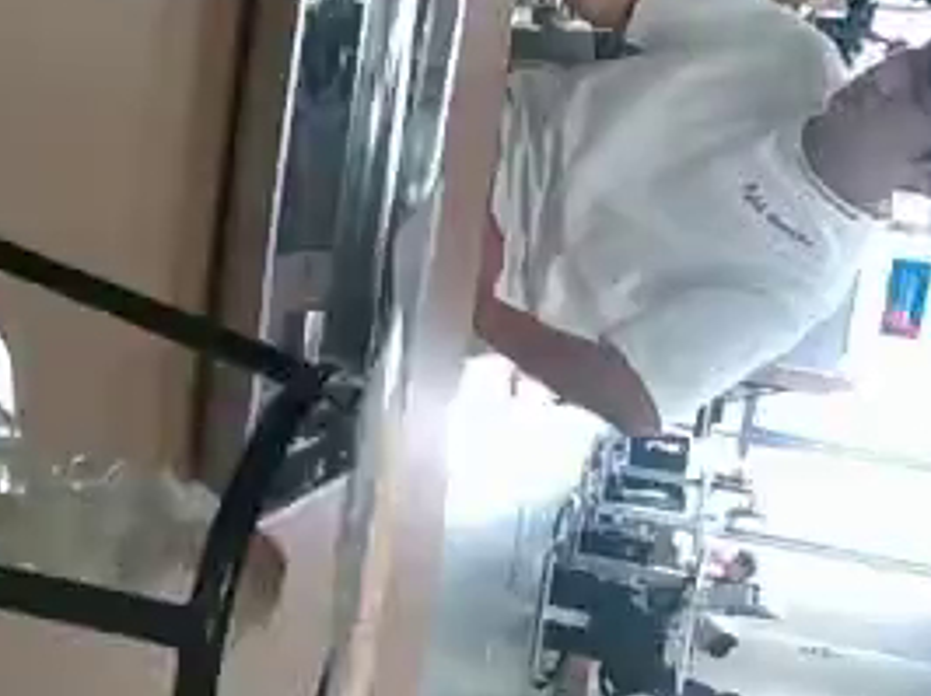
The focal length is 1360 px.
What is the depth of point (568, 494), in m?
5.957
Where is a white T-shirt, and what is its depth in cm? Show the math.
Position in the image: (670, 225)
Endpoints: (527, 70), (843, 296)
Span in pixels = √((843 − 527)² + (296 − 70)²) = 388 px
True span ≈ 49.7 cm
Depth = focal length × true span ÷ span in pixels = 1360 × 49.7 ÷ 388 = 174.2 cm
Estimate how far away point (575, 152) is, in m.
1.644
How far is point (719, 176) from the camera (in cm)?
157.8
